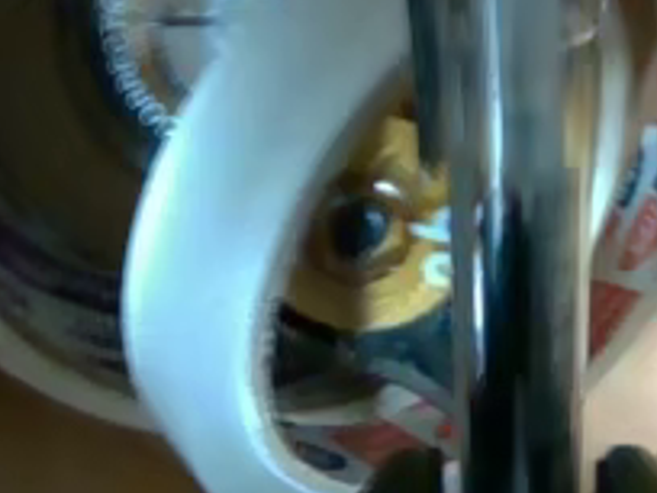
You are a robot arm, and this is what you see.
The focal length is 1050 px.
<question>If you stretched a string from pixel (475,75) straight to pixel (117,172), how long would it be?</question>
<answer>around 0.086 meters</answer>
<question>Identify whichever of pixel (326,98) and pixel (107,368) lies farther from the camera.</question>
<answer>pixel (107,368)</answer>
<question>please estimate depth for pixel (162,301)</question>
<answer>around 0.109 meters</answer>
